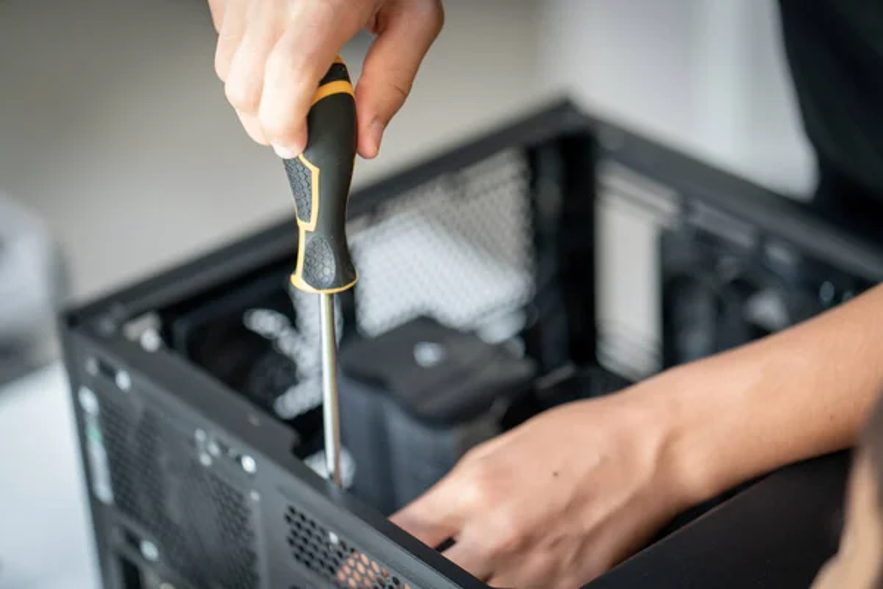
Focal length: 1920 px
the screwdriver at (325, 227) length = 18.5 cm
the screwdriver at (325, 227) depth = 85.6 cm
